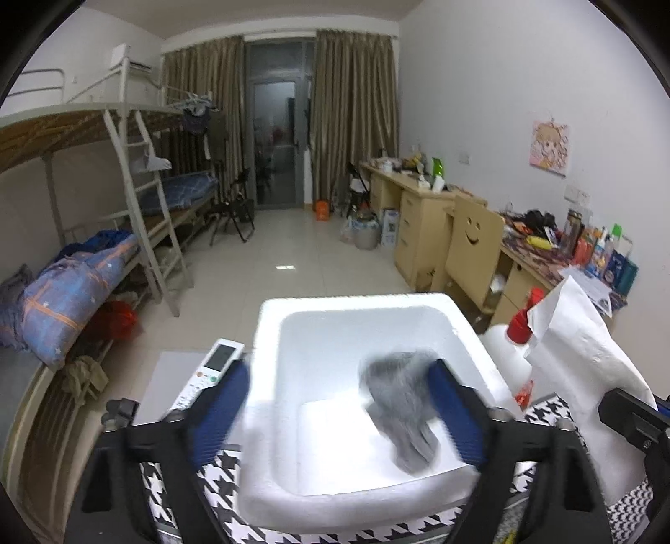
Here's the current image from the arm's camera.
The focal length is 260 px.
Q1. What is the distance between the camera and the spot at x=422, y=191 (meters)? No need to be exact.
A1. About 1.61 meters.

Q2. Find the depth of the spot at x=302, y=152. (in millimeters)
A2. The spot at x=302, y=152 sits about 3270 millimeters away.

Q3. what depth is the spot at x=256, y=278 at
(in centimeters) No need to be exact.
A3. Estimated at 200 centimeters.

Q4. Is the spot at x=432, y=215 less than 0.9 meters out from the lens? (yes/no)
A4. No.

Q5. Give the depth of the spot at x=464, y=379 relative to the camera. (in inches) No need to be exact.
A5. It's 7 inches away.

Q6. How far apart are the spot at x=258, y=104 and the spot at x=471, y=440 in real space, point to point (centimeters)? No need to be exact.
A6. roughly 397 centimeters

